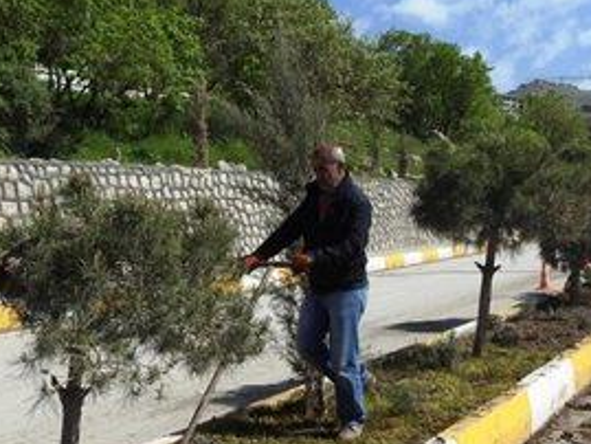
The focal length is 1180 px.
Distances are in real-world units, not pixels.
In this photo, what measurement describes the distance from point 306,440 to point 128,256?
2600mm

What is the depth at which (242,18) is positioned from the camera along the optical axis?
38380mm

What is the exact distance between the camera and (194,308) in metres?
4.34

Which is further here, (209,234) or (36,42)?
(36,42)

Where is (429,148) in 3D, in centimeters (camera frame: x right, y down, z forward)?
(122, -67, 1078)

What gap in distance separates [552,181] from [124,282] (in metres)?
6.62

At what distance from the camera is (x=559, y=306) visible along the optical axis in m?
14.2

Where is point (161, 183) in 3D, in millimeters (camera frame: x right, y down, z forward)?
(-2471, -712, 21899)

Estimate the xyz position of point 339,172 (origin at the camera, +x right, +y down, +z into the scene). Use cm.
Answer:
(24, -27, 634)

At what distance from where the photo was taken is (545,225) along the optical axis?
33.4ft

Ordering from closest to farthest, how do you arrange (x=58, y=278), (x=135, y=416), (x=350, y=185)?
(x=58, y=278) → (x=350, y=185) → (x=135, y=416)

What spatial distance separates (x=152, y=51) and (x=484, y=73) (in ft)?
176

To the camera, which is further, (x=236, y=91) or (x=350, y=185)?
(x=236, y=91)

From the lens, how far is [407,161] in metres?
50.5

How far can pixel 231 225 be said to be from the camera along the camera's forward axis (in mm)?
4897

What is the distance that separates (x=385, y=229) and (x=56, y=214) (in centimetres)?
3198

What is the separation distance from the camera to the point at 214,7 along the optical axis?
1542 inches

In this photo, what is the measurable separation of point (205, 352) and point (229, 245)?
43 cm

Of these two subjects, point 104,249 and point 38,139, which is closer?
point 104,249

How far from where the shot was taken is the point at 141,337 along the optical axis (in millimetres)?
4193

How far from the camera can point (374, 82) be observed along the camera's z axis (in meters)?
39.8

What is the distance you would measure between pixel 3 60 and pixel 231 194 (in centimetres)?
625

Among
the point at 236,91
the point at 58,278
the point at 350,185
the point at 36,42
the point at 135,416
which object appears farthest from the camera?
the point at 236,91
